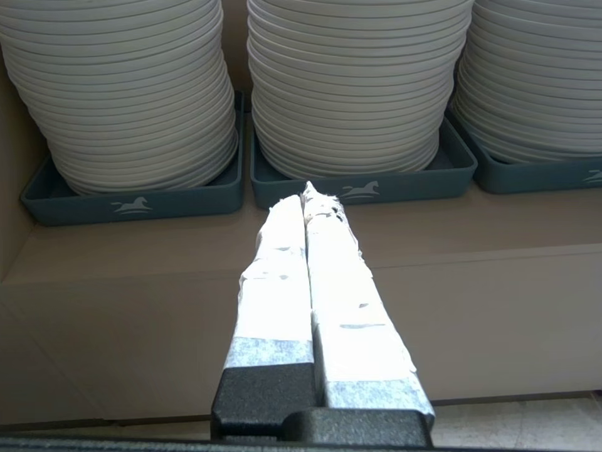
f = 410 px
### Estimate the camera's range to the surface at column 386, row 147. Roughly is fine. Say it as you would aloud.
four hundred forty-two millimetres

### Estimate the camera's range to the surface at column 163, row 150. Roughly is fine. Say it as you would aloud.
four hundred twenty-seven millimetres

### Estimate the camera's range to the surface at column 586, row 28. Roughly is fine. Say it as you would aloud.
three hundred ninety-four millimetres

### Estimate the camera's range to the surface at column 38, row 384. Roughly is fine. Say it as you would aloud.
five hundred twenty-nine millimetres

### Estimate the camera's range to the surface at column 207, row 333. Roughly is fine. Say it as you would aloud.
four hundred seventy-one millimetres

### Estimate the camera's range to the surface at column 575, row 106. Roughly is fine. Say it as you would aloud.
four hundred forty-two millimetres

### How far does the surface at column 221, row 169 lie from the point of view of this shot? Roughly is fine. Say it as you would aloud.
four hundred ninety-eight millimetres

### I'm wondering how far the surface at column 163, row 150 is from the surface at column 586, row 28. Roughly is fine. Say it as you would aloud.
four hundred thirty-four millimetres

